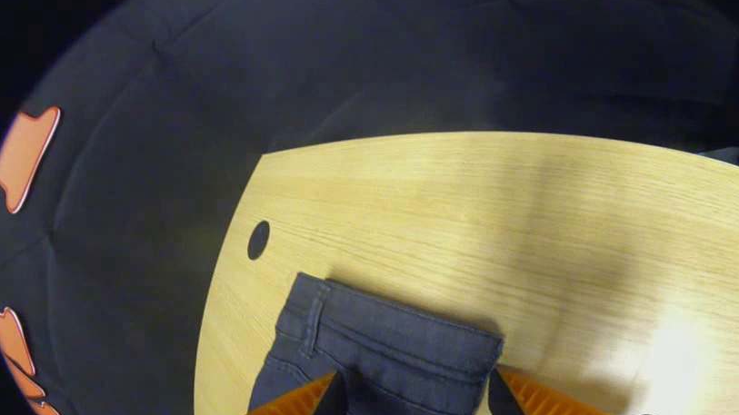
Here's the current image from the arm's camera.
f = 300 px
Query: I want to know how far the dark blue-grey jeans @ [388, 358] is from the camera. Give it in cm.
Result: approx. 15.8 centimeters
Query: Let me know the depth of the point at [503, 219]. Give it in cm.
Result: approx. 17.8 centimeters
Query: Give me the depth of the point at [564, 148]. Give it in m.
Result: approx. 0.174 meters
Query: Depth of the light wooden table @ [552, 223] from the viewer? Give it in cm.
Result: approx. 15.4 centimeters
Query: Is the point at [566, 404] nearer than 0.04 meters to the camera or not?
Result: no
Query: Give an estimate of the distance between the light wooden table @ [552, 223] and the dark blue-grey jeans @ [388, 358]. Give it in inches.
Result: approx. 5.6 inches
